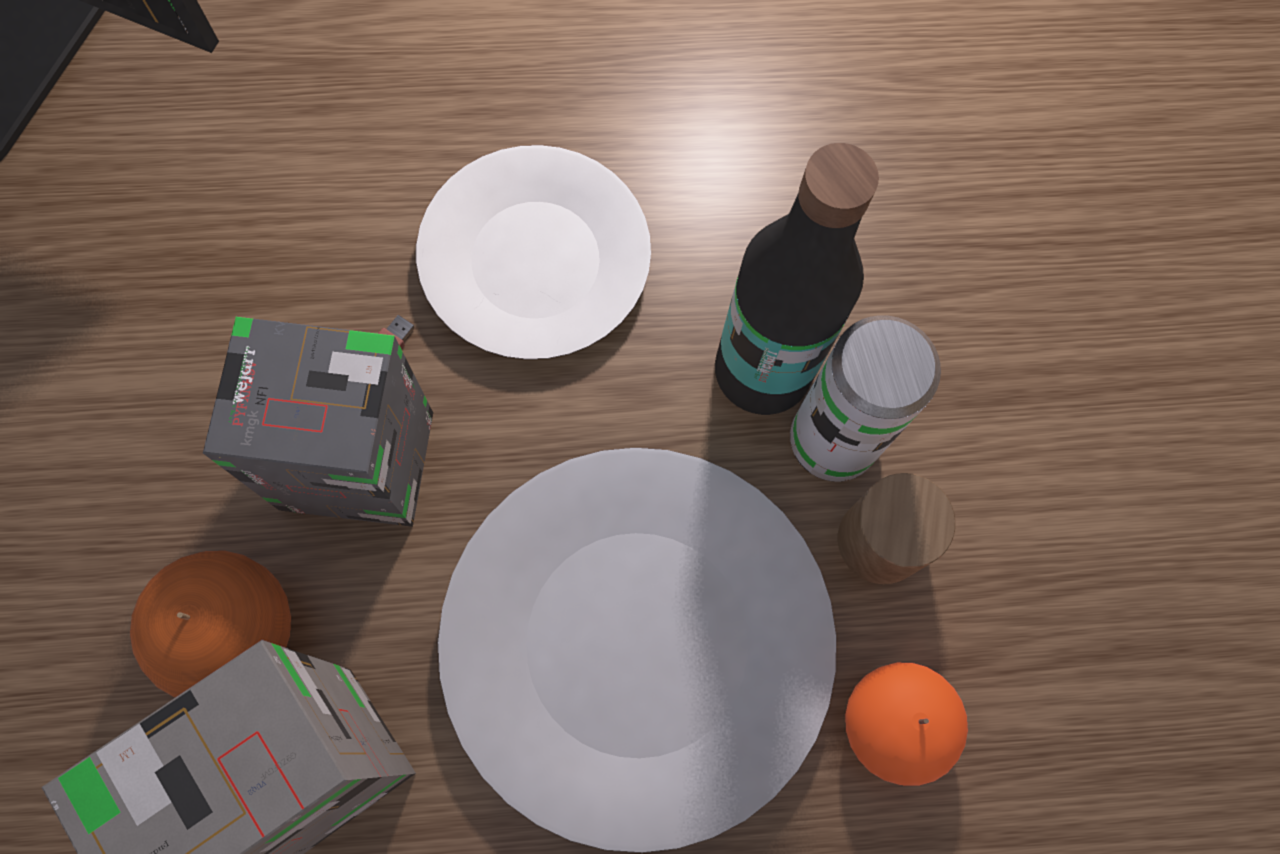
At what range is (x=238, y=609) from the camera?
54.9 cm

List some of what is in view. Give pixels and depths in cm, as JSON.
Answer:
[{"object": "plate", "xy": [533, 252], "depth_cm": 67.9}]

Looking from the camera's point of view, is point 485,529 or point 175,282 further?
point 175,282

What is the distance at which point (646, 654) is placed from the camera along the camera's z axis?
0.611 meters

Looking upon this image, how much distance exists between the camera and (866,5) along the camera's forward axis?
74.3 centimetres

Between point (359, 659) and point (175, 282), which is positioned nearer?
point (359, 659)

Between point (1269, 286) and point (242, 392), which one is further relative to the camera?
point (1269, 286)

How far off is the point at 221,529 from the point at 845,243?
0.388 m

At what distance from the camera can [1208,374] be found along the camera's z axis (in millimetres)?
673

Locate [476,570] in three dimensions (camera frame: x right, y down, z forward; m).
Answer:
(-0.091, 0.080, 0.608)

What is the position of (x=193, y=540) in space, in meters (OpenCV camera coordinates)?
(-0.255, 0.065, 0.625)

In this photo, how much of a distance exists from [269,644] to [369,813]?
6.83 inches

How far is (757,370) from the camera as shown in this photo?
591 mm

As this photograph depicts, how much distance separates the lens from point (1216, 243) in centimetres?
69.9

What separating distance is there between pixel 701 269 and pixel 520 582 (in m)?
0.224

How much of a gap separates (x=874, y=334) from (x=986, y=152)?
0.832 ft

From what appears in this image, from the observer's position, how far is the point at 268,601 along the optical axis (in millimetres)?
564

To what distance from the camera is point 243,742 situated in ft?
1.435
